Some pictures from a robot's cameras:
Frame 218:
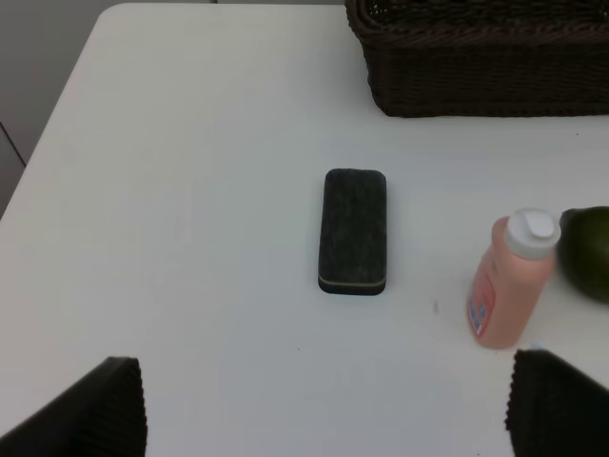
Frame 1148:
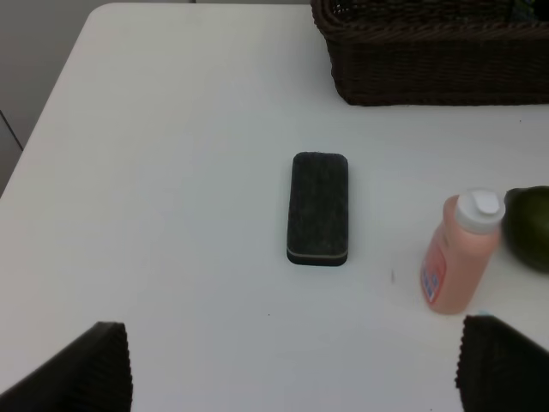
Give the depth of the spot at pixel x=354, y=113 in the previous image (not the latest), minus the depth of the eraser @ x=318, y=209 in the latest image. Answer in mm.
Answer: 84 millimetres.
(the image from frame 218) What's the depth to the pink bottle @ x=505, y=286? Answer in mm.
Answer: 292 millimetres.
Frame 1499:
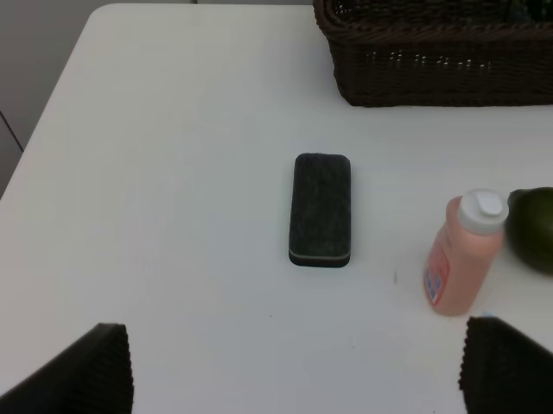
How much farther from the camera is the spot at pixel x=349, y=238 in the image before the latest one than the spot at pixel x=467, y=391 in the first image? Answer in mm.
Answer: 53 millimetres.
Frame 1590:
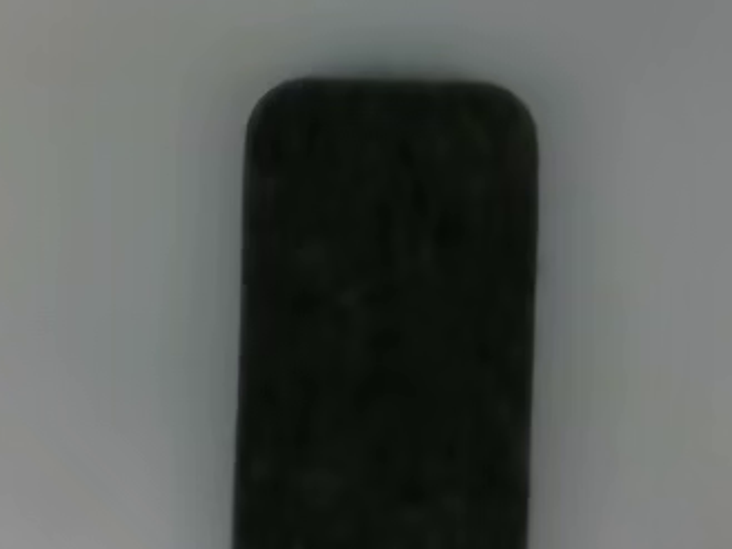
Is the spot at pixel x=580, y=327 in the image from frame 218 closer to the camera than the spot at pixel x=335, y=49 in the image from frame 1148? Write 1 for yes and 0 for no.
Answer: 1
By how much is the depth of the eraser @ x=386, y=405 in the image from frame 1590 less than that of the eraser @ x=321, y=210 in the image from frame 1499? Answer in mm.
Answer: 192 millimetres.
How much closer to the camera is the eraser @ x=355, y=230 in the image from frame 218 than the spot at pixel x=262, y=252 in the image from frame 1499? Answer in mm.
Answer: 59 millimetres.
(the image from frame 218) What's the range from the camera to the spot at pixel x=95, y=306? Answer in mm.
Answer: 367 millimetres.
